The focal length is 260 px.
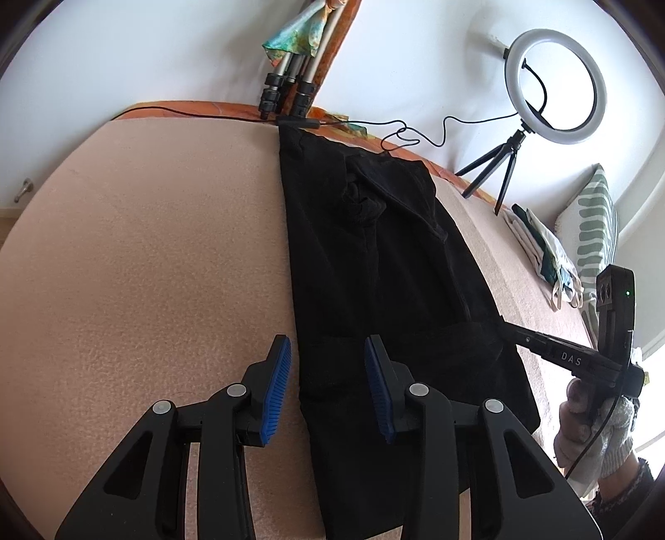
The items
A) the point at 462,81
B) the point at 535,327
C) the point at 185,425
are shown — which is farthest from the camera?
the point at 462,81

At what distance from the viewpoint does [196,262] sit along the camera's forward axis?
0.158 metres

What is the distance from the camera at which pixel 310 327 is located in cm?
15.3

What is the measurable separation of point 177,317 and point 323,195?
0.168m

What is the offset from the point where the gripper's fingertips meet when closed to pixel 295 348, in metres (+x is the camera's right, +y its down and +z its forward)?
(-0.020, 0.009, 0.018)

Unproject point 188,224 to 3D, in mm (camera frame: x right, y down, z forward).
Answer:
(-107, -39, 173)

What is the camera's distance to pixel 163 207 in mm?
174

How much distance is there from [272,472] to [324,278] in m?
0.128

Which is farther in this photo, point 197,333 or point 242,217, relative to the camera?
point 242,217

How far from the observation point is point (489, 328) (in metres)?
0.206

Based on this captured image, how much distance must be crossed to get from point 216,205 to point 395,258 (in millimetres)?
160

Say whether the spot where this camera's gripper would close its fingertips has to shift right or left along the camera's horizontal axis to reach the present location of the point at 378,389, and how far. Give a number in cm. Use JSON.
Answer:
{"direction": "right", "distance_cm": 1.8}

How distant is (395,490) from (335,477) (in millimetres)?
38

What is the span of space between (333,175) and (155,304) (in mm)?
214

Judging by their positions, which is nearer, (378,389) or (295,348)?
(378,389)

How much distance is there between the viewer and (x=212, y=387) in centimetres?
11.7

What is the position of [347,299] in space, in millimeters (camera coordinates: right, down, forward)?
(13, 16, 174)

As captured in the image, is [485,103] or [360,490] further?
[485,103]

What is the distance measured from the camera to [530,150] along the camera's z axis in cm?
45.7

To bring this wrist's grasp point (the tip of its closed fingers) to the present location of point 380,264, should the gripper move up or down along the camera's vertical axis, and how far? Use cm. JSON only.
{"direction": "up", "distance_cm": 4.4}

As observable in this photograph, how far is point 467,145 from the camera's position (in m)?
0.467

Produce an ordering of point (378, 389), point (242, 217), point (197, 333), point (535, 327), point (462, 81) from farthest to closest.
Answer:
1. point (462, 81)
2. point (535, 327)
3. point (242, 217)
4. point (197, 333)
5. point (378, 389)

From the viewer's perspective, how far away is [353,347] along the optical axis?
0.153 m

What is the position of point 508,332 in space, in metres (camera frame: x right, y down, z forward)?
(0.180, 0.057, 0.204)

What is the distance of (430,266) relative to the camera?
8.95 inches

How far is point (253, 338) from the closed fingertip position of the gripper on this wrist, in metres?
0.046

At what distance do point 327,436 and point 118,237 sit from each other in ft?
0.645
